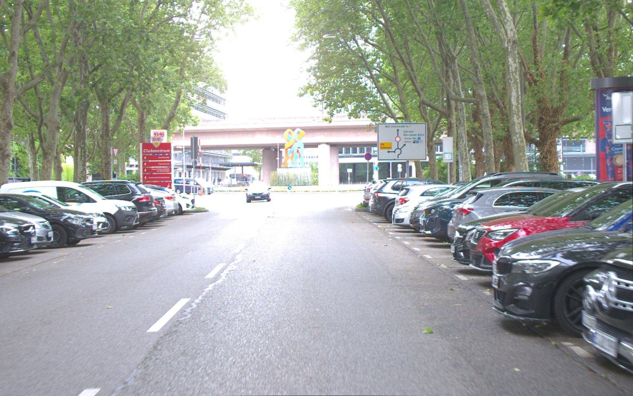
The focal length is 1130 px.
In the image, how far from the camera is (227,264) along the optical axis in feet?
66.6

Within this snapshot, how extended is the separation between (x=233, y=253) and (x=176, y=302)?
9.24 m

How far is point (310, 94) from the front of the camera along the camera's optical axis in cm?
6637

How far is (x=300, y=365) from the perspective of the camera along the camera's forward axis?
9.32 metres

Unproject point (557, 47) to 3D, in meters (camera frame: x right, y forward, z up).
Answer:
(16.45, 76.44, 9.85)

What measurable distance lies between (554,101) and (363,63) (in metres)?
11.6

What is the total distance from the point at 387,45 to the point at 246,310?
57.3 meters

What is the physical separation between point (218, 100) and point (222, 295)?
60.3 metres

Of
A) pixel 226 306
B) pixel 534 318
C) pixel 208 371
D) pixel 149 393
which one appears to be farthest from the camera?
pixel 226 306

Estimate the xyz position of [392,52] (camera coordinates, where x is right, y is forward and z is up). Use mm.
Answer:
(4628, 66830, 8312)

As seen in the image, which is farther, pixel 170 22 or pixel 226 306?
pixel 170 22

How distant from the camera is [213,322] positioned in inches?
479

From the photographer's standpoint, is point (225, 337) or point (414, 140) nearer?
point (225, 337)

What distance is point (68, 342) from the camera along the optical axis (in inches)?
426

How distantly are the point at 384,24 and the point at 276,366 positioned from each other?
217ft

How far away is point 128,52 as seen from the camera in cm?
4832

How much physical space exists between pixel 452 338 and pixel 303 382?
114 inches

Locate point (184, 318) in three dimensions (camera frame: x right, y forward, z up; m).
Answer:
(-1.42, 12.34, -1.35)

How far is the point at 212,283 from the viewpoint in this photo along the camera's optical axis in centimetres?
1670

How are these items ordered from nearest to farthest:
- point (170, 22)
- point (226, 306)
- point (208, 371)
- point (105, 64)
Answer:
point (208, 371) < point (226, 306) < point (105, 64) < point (170, 22)

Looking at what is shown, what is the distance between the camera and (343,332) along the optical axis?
36.9ft

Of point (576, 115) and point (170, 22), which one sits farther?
point (576, 115)

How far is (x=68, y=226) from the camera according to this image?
28.1 m
